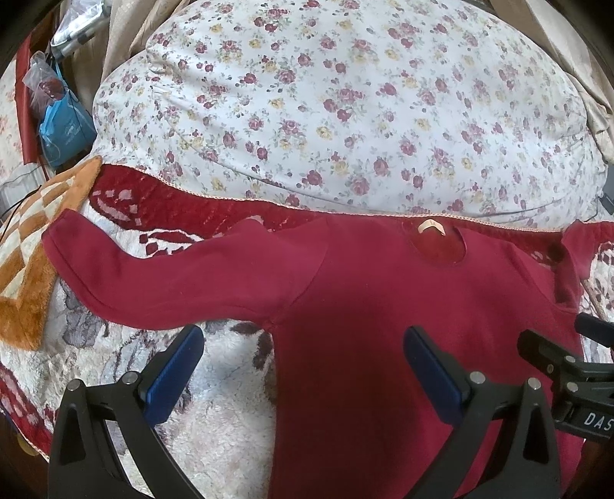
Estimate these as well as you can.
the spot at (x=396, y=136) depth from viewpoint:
32.7 cm
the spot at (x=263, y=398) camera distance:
14.7 cm
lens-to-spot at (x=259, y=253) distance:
22.8 cm
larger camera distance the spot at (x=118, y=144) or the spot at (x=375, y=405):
the spot at (x=118, y=144)
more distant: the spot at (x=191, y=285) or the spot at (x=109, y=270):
the spot at (x=109, y=270)
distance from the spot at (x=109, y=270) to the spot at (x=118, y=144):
40.6 cm
